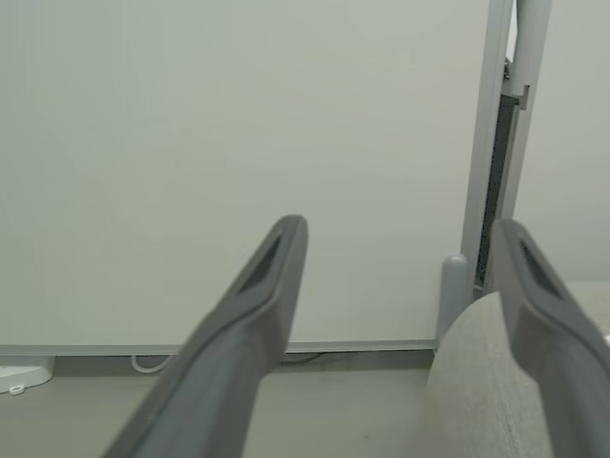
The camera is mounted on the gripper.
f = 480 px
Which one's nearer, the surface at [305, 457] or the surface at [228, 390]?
The surface at [228, 390].
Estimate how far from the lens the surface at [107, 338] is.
80.9cm.
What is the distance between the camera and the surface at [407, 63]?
58.2cm.
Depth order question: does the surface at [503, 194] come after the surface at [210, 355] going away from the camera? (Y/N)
Y.
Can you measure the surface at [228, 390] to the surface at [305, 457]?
68.5cm.
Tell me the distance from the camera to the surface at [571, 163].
62.2cm.
